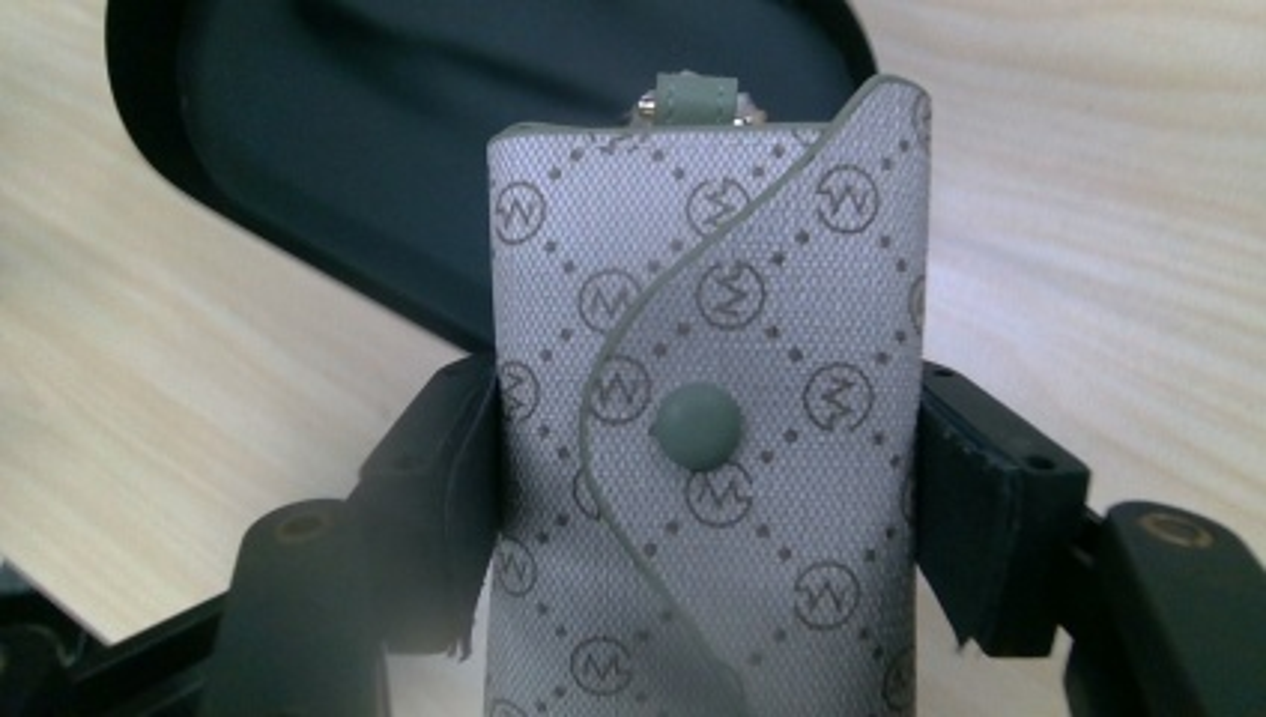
Q: Estimate the width of the snap button seen at [697, 428]: is it below 0.025 meters? Write 1 for yes and 0 for no.
A: 1
Q: With respect to the picture, does the snap button seen at [697, 428] head down or up to reach the grey patterned key pouch seen at [709, 246]?
A: up
